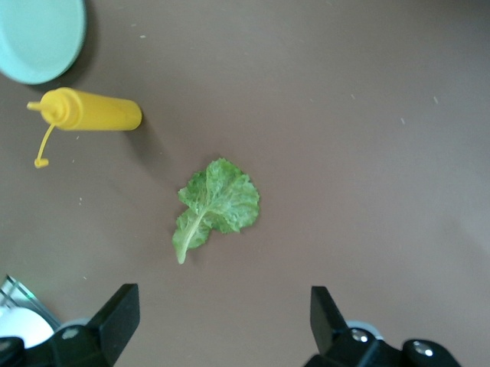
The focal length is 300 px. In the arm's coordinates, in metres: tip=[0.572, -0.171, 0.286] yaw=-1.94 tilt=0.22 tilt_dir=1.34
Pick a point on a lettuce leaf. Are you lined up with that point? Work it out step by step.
Lettuce leaf: pixel (220, 195)
Spot straight below the gripper: (280, 196)
Gap right in the image ≈ -0.088 m
Gap up in the image ≈ 0.002 m
Image right, in the arm's axes = (cos(yaw), sin(yaw)) = (cos(-1.94), sin(-1.94)) = (-0.361, -0.933)
Image up, in the arm's axes = (-sin(yaw), cos(yaw)) = (0.933, -0.361)
Move = gap right × image right + gap up × image up = -0.088 × (-0.361, -0.933) + 0.002 × (0.933, -0.361) = (0.034, 0.081) m
New position = tip + move = (0.572, -0.171) + (0.034, 0.081) = (0.606, -0.090) m
Length of the move = √(0.034² + 0.081²) = 0.088 m
Lined up (within 0.02 m)? 0.088 ≥ 0.02, so no
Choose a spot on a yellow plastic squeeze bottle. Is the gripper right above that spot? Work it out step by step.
Yellow plastic squeeze bottle: pixel (66, 108)
Spot straight below the gripper: (280, 196)
Gap right in the image ≈ -0.226 m
Gap up in the image ≈ 0.121 m
Image right, in the arm's axes = (cos(yaw), sin(yaw)) = (cos(-1.94), sin(-1.94)) = (-0.361, -0.933)
Image up, in the arm's axes = (-sin(yaw), cos(yaw)) = (0.933, -0.361)
Move = gap right × image right + gap up × image up = -0.226 × (-0.361, -0.933) + 0.121 × (0.933, -0.361) = (0.194, 0.167) m
New position = tip + move = (0.572, -0.171) + (0.194, 0.167) = (0.766, -0.004) m
Length of the move = √(0.194² + 0.167²) = 0.256 m
Lined up (within 0.02 m)? 0.256 ≥ 0.02, so no
